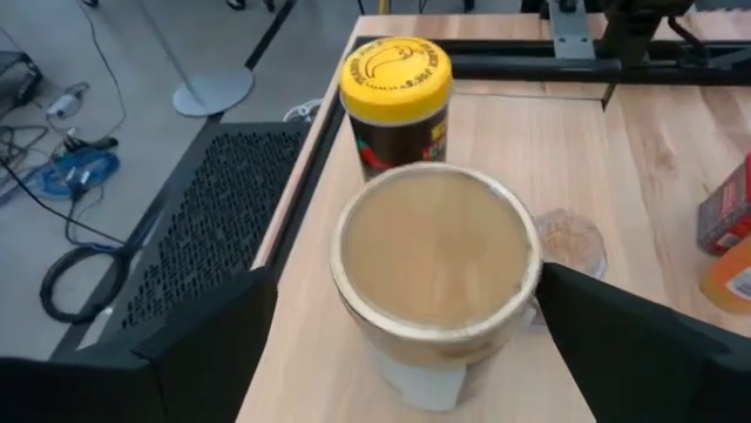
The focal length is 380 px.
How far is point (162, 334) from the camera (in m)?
0.064
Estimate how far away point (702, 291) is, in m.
0.340
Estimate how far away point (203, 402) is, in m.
0.070
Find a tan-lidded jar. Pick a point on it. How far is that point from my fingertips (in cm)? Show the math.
Where the fingertips would meet: at (413, 281), depth ≈ 11.0 cm
Tan-lidded jar: at (437, 250), depth ≈ 11.2 cm
Ahead = object depth - fingertip depth = 11.2 - 11.0 = 0.2 cm
Right of the fingertips ≈ 0.7 cm
Down from the fingertips ≈ -0.9 cm
Straight-line distance = √(ahead² + right² + down²) = √(0.2² + 0.7² + (-0.9)²) = 1.2 cm
